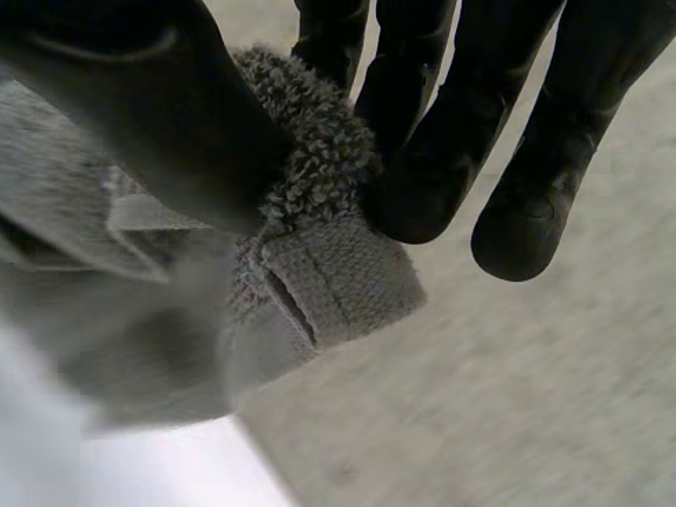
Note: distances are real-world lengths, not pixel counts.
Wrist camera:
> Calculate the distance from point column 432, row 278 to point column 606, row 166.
0.213 metres
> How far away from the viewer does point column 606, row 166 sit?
0.561 metres
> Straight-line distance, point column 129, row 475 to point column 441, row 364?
0.331 metres
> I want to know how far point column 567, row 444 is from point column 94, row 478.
0.441 metres
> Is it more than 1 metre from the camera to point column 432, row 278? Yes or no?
no
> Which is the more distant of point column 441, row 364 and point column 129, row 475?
point column 441, row 364
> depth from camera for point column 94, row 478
0.441 metres
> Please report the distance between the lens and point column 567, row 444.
0.532 metres
